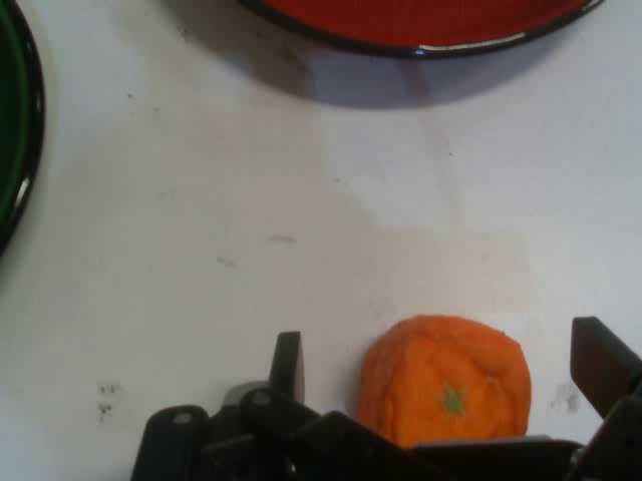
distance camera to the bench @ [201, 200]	10 in
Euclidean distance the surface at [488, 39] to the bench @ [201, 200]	5 in
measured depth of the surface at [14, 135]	9 in
